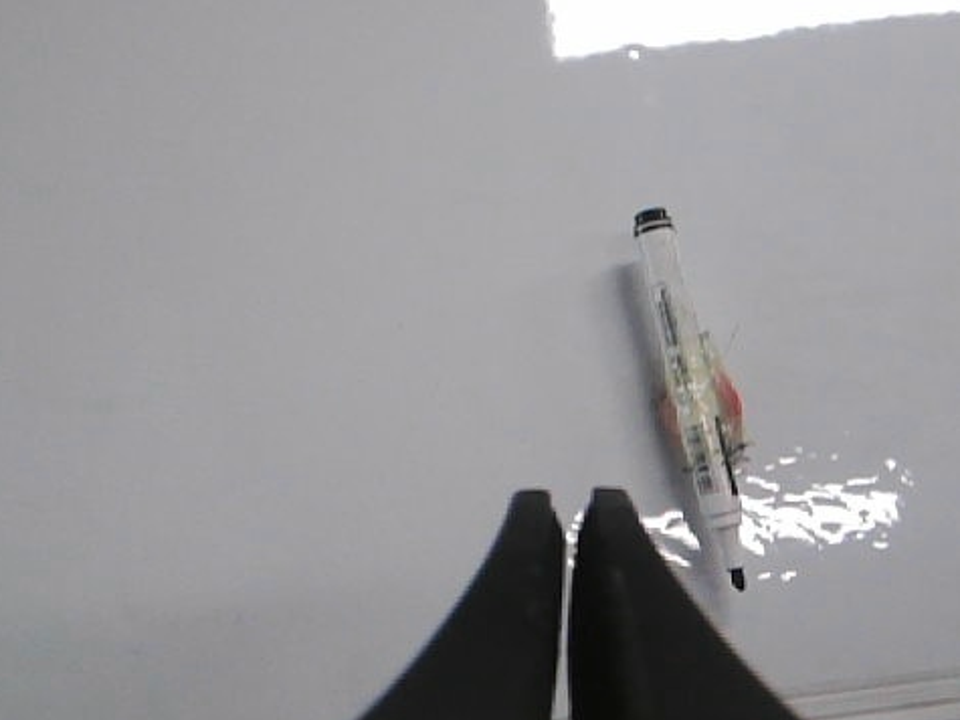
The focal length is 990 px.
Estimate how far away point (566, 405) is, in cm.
37.4
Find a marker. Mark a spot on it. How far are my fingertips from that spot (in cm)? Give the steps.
Where the fingertips would meet: at (565, 560), depth ≈ 11.6 cm
Marker: at (704, 409), depth ≈ 35.3 cm
Ahead = object depth - fingertip depth = 35.3 - 11.6 = 23.7 cm
Right of the fingertips ≈ 4.8 cm
Down from the fingertips ≈ 1.4 cm
Straight-line distance = √(ahead² + right² + down²) = √(23.7² + 4.8² + 1.4²) = 24.2 cm
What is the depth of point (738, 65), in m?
0.42
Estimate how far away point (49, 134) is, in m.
0.39
